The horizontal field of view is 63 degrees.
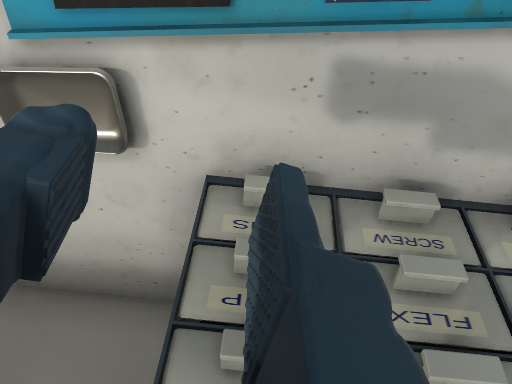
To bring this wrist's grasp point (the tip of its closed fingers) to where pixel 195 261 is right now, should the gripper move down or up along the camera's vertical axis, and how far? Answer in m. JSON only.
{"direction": "down", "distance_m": 0.038}

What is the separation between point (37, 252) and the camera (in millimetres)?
96

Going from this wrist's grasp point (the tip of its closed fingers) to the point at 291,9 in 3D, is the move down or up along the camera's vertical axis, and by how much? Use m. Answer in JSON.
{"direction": "up", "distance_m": 0.102}

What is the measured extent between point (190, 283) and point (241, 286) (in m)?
0.03

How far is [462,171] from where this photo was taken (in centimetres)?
29.2

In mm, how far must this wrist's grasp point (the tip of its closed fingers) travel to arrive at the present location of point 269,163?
157

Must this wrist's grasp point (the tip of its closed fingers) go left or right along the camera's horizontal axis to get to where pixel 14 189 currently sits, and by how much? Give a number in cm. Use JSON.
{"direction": "left", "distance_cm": 5.0}

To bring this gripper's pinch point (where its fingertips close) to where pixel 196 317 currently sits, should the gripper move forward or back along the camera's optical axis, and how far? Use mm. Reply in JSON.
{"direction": "forward", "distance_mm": 78}

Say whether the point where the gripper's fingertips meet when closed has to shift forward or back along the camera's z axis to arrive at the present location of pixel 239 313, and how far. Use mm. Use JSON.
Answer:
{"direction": "forward", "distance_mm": 81}

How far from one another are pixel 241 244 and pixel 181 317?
0.166 feet

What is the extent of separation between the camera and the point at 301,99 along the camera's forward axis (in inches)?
10.40

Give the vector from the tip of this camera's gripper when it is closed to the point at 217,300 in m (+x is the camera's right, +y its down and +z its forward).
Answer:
(-0.023, 0.057, 0.086)

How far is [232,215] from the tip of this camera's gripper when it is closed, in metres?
0.14

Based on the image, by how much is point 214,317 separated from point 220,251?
4.6 centimetres

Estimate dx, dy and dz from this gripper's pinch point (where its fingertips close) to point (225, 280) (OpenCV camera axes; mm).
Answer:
(-19, 48, 97)

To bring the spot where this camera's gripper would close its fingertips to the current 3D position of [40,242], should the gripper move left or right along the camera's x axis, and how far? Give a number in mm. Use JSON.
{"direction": "left", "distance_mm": 50}

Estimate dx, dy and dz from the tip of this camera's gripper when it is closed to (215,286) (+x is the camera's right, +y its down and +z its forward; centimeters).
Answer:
(-2.4, 5.1, 9.3)

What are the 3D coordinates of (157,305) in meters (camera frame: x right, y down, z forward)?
(-0.099, 0.114, 0.418)

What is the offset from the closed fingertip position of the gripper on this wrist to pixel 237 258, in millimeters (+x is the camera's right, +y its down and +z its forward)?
(-11, 33, 86)

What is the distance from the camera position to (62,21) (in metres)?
0.24
